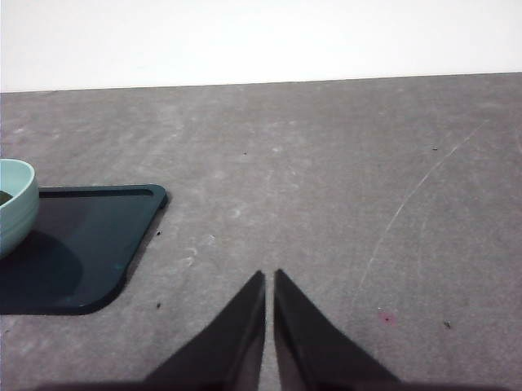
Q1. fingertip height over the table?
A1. The tips are 114 mm up.

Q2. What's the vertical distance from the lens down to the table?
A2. It's 206 mm up.

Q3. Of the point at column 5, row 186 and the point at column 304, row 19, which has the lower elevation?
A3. The point at column 5, row 186 is lower.

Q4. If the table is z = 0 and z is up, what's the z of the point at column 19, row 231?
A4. It's 36 mm up.

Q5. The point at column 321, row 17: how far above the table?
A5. It's 105 mm up.

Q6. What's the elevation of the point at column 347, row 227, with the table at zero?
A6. It's 0 mm up.

